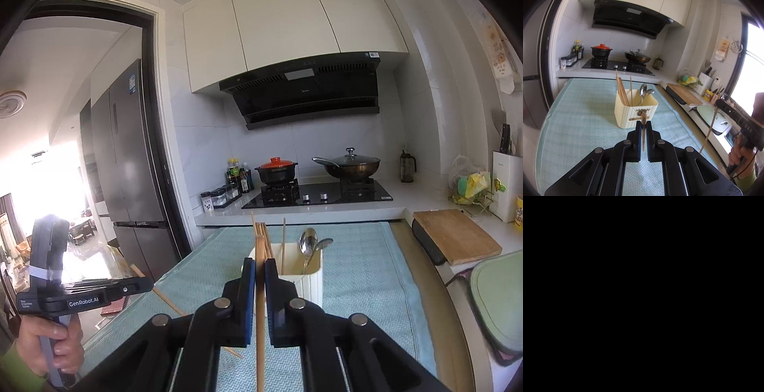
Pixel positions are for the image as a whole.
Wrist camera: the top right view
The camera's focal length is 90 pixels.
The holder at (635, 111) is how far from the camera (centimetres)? roughly 34.7 cm
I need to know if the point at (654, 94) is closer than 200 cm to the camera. yes
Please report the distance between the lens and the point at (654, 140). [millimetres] roughly 83 mm
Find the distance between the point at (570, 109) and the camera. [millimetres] roughly 364 mm
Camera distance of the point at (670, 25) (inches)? roughly 37.7 in
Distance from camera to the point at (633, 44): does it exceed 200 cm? no
